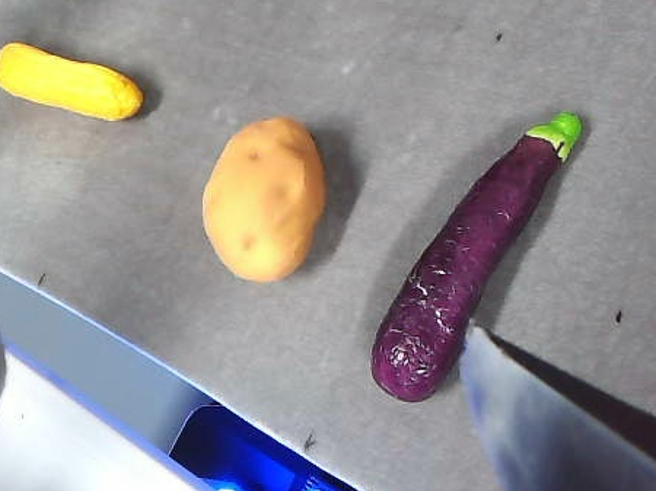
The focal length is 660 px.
Q: Counting items across the picture from one side, which side, left or right, should you count from for the purple eggplant to be counted before the potato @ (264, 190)?
A: right
Q: Starting at the potato in the picture, which horizontal direction leads away from the purple eggplant, left or right?
A: left
